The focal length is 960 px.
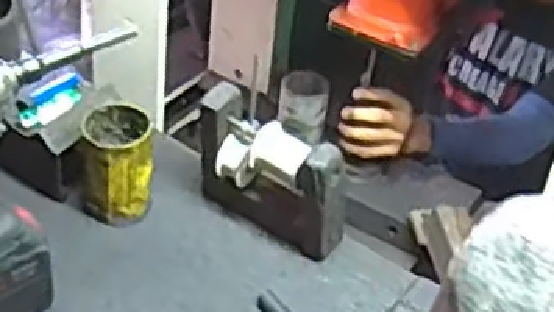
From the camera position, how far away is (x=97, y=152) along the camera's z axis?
39.21 inches

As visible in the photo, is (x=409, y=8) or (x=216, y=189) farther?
(x=409, y=8)

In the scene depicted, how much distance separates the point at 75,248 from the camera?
40.49 inches

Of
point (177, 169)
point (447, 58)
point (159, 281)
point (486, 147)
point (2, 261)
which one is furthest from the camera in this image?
point (447, 58)

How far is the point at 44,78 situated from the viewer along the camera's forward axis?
1.079m

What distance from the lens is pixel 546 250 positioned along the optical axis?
0.654 feet

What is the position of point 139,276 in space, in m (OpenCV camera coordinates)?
(-0.145, 0.128, 1.005)

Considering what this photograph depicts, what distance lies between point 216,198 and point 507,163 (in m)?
0.551

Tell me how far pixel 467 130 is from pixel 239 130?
52.6cm

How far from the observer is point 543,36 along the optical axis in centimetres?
162.6

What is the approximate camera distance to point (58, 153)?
40.76 inches

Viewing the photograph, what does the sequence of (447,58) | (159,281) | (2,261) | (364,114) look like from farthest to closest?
(447,58)
(364,114)
(159,281)
(2,261)

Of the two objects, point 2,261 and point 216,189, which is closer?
point 2,261

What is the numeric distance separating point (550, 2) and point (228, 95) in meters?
0.782

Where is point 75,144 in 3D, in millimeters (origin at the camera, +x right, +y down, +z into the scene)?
(-223, -13, 1051)

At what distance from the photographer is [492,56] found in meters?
1.686

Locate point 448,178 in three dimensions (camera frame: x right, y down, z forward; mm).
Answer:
(247, 32, 1413)

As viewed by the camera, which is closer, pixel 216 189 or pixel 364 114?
pixel 216 189

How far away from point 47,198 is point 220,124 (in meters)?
0.237

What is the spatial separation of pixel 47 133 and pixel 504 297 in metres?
0.890

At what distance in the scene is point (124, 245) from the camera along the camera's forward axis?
103.7cm

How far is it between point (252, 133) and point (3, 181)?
0.304 m

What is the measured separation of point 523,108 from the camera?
5.005 feet
